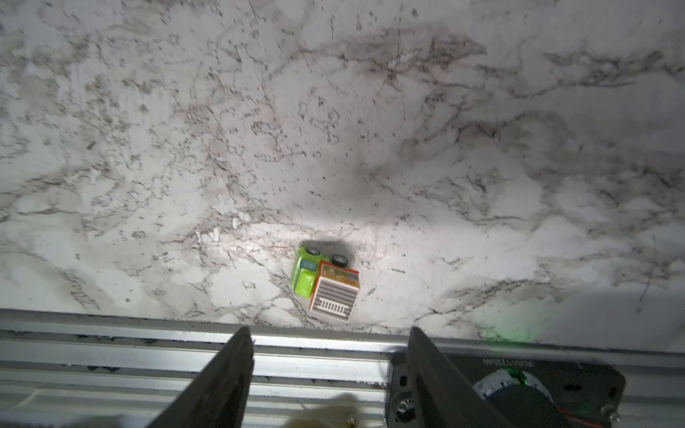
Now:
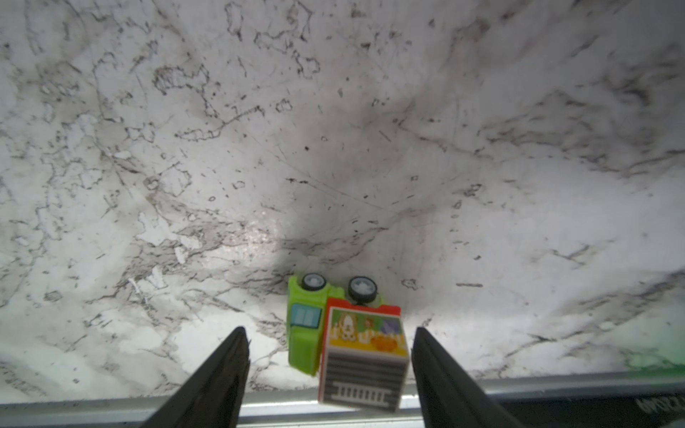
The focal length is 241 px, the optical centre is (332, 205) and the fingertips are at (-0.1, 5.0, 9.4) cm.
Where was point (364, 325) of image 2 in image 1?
[339, 273]
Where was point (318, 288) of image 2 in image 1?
[316, 254]
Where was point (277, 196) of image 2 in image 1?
[302, 199]
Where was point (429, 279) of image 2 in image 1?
[377, 263]
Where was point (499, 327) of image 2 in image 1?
[412, 300]
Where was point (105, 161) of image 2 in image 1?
[208, 160]
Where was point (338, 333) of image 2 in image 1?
[326, 273]
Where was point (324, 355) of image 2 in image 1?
[317, 283]
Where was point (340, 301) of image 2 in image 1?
[327, 262]
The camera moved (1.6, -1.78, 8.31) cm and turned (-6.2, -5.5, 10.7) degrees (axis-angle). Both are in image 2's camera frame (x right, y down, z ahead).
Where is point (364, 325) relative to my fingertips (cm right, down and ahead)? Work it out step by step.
Match in image 1: (339, 273)
Lens distortion: small
With the camera's turn undone = (339, 273) rotated by (6.2, 5.5, -10.7) degrees = (372, 242)
Shift in y = 242 - 325 = -83 px
Pixels from centre = 242 - 205 = 37 px
Depth = (focal length * move down - pixels from centre * move ahead) / shift = (241 * (-1.78) - 37 * 8.31) / (-83) = (-428.98 - 307.47) / (-83) = -736.45 / (-83) = 8.9 cm
Right of the camera: about 1.2 cm
Down from the camera: about 4.1 cm
Offset = (right, down, depth) - fingertips = (1.2, 4.1, 8.9) - (-0.1, 5.0, 9.4) = (1.3, -0.9, -0.5) cm
Is that point where the fingertips would close? maybe
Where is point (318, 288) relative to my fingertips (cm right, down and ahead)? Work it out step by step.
Match in image 1: (316, 254)
Lens distortion: small
With the camera's turn undone = (316, 254) rotated by (6.2, 5.5, -10.7) degrees = (346, 227)
Shift in y = 227 - 288 = -61 px
Pixels from centre = 227 - 205 = 22 px
Depth = (focal length * move down - pixels from centre * move ahead) / shift = (241 * (-1.78) - 22 * 8.31) / (-61) = (-428.98 - 182.82) / (-61) = -611.8 / (-61) = 10.0 cm
Right of the camera = (x - centre x) * depth / focal length = (318 - 332) * 10.0 / 241 = -0.6 cm
Down from the camera = (y - centre y) * depth / focal length = (288 - 205) * 10.0 / 241 = 3.4 cm
Offset = (right, down, depth) - fingertips = (-0.6, 3.4, 10.0) - (-0.1, 5.0, 9.4) = (-0.5, -1.6, 0.6) cm
Is that point where the fingertips would close? maybe
